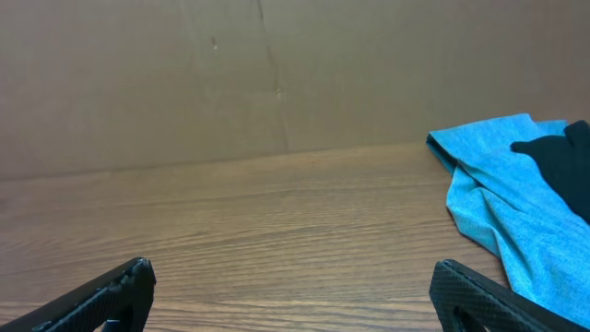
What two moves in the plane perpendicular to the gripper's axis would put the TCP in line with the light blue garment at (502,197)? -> right 24.4 cm, down 10.8 cm
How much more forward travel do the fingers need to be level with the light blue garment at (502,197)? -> 22.9 cm
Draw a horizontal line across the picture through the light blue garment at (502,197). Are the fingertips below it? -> yes
